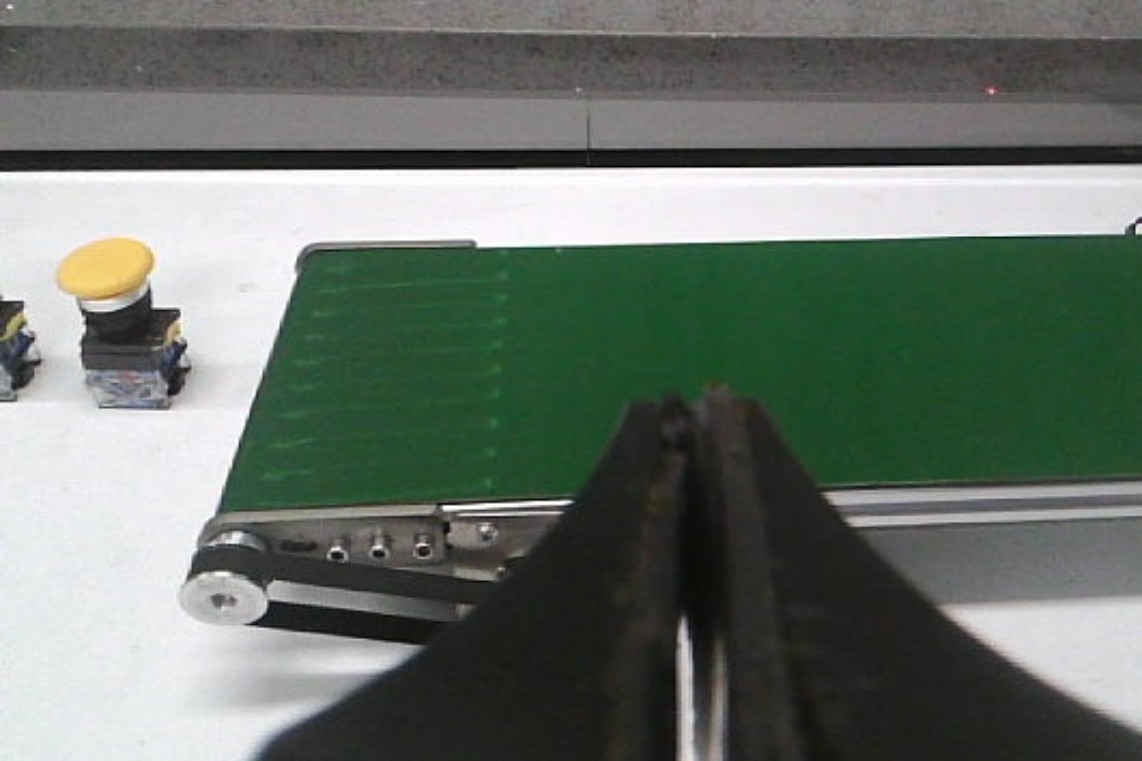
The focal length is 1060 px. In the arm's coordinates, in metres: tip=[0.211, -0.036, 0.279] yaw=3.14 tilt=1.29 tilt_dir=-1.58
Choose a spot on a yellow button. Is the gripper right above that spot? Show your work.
Yellow button: pixel (104, 267)
Spot straight below the gripper: below the picture
Offset right in the picture ≈ -0.235 m
Offset up in the picture ≈ 0.289 m
Picture right, in the arm's axes = (cos(yaw), sin(yaw)) = (cos(3.14), sin(3.14)) = (-1.000, 0.002)
Picture up, in the arm's axes = (-sin(yaw), cos(yaw)) = (-0.002, -1.000)
Move = offset right * picture right + offset up * picture up = -0.235 * (-1.000, 0.002) + 0.289 * (-0.002, -1.000) = (0.234, -0.289) m
New position = tip + move = (0.211, -0.036) + (0.234, -0.289) = (0.445, -0.325) m
Length of the move = sqrt(0.234^2 + (-0.289)^2) = 0.372 m
Lined up (within 0.02 m)? 0.372 >= 0.02, so no
